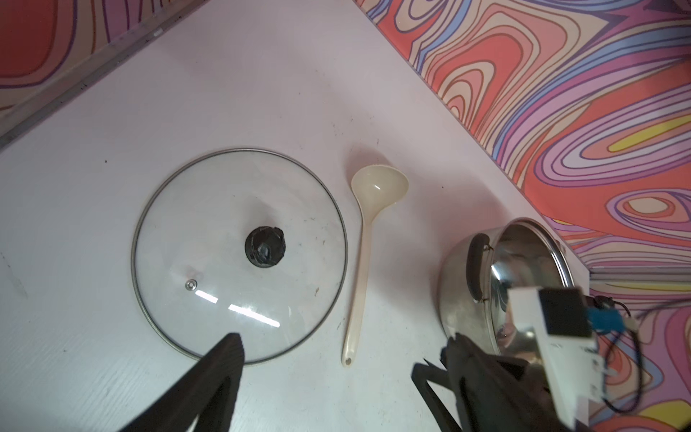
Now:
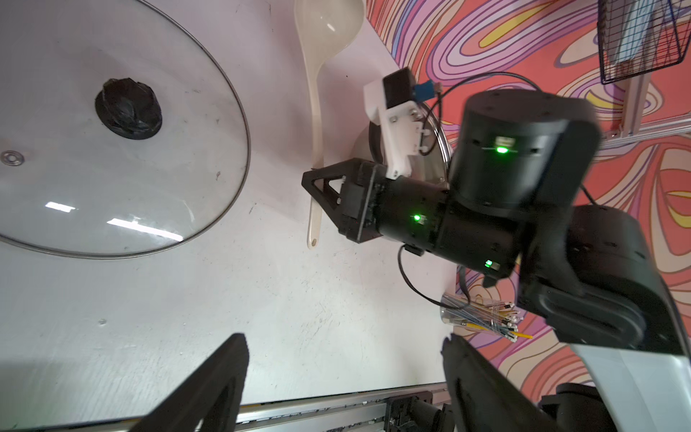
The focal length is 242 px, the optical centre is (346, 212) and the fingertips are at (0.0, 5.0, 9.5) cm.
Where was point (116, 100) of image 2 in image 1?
[258, 245]
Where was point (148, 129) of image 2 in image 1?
[274, 263]
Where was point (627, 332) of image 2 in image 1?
out of view
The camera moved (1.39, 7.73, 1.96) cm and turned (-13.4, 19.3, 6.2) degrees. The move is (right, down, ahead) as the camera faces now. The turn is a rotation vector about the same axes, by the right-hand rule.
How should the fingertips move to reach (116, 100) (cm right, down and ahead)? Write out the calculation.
Same point in image 1: (258, 245)
Lens distortion: small, but non-square pixels can throw off triangulation
Depth by eye ≈ 19.7 cm
Right of the camera ≈ -18.8 cm
Down from the camera ≈ -8.5 cm
From the fingertips = (right, down, depth) - fingertips = (-18.8, -8.5, 19.7) - (0.0, 5.0, 9.5) = (-18.8, -13.5, 10.2) cm
Would the fingertips close on that exact spot? no
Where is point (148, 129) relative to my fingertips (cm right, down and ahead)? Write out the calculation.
Same point in image 1: (274, 263)
Lens distortion: small, but non-square pixels can throw off triangulation
Depth by eye ≈ 21.6 cm
Right of the camera ≈ -17.8 cm
Down from the camera ≈ -6.9 cm
From the fingertips = (right, down, depth) - fingertips = (-17.8, -6.9, 21.6) - (0.0, 5.0, 9.5) = (-17.8, -11.9, 12.1) cm
Would the fingertips close on that exact spot? no
